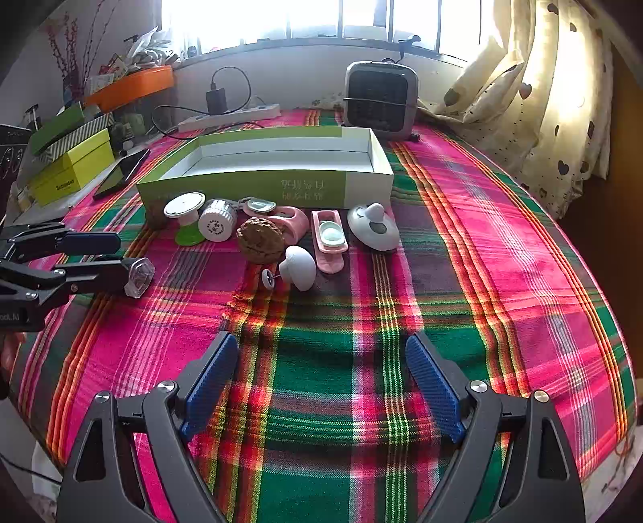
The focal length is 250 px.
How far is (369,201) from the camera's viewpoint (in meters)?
0.195

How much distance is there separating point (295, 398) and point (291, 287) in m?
0.066

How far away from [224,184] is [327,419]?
0.185 m

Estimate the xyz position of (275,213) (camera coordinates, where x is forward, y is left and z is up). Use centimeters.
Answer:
(17.2, 3.1, 4.1)

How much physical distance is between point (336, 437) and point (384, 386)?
33mm

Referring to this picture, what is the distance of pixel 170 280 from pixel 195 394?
0.356 ft

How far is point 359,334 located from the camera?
0.408ft

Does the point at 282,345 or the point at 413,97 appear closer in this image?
the point at 282,345

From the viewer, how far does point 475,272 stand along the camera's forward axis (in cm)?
15.4

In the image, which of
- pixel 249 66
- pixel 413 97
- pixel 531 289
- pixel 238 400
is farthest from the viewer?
pixel 249 66

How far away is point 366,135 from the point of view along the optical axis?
27.9cm

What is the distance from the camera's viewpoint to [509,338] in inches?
4.49

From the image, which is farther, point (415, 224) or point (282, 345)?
point (415, 224)

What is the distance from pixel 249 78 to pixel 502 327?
2.521 ft

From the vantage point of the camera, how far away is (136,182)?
0.282 m

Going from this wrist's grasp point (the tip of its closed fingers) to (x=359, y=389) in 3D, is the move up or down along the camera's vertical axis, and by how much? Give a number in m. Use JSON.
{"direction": "down", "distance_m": 0.018}

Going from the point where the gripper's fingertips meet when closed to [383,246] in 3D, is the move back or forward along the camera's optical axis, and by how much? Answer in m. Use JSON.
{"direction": "forward", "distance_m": 0.027}

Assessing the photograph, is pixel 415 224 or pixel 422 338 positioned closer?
pixel 422 338

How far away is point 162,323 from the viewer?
12.5 centimetres

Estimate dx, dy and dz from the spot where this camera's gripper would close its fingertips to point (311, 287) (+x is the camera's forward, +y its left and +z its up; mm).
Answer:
(18, 6, 26)

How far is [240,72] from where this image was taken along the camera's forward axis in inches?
20.03

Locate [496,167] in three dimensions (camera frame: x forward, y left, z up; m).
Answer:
(0.322, -0.307, 0.177)

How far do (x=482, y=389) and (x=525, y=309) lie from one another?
11.0 centimetres

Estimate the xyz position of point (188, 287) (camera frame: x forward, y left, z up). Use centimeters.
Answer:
(14.6, 8.6, -1.1)

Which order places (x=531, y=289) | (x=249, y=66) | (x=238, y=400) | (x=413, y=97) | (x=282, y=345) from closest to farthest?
(x=238, y=400) → (x=282, y=345) → (x=531, y=289) → (x=413, y=97) → (x=249, y=66)

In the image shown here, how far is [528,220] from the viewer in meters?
0.210

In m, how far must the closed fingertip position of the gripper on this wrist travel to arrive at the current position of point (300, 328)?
0.013
